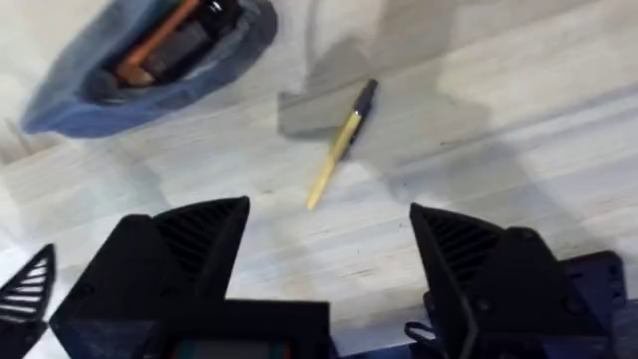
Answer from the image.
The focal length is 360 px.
what depth is the surface at column 25, row 171 at
Answer in a sentence. The scene depth at the surface at column 25, row 171 is 40.1 cm.
Which sits in front relative to the camera, the surface at column 547, row 76 or the surface at column 70, row 248? Answer in a sentence. Between the surface at column 547, row 76 and the surface at column 70, row 248, the one closer to the camera is the surface at column 547, row 76.
Which one is deeper in the image, the surface at column 391, row 205 or the surface at column 501, row 31? Answer in a sentence. Between the surface at column 391, row 205 and the surface at column 501, row 31, the one that lies farther from the camera is the surface at column 391, row 205.
Tell me the distance from the camera to the surface at column 47, row 53. Answer in a sentence. From the viewpoint of this photo, the surface at column 47, row 53 is 34.8 cm away.
Please tell me the depth of the surface at column 505, row 168 as seen from the camera. Answer in a sentence. The surface at column 505, row 168 lies at roughly 35.4 cm from the camera.
What is the distance between the surface at column 70, row 248 and the surface at column 547, row 76, measured point to point? Answer in a sentence. The surface at column 70, row 248 and the surface at column 547, row 76 sit about 54.4 cm from each other.
